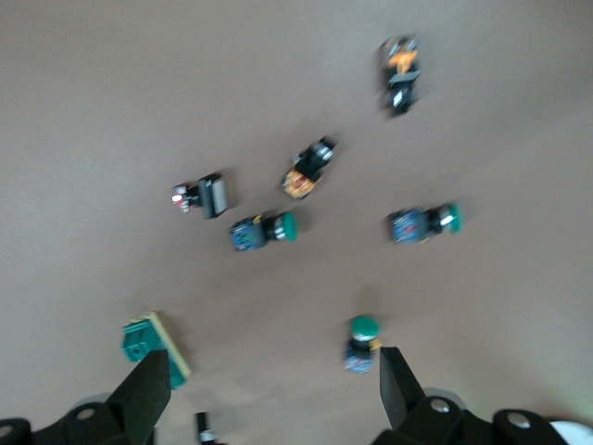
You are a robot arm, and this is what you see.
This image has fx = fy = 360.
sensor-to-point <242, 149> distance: 440 mm.
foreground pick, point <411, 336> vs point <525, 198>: Point <525, 198>.
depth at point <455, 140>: 419 mm.
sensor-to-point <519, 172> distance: 427 mm.
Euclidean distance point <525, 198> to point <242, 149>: 354 mm.
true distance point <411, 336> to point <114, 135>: 486 mm.
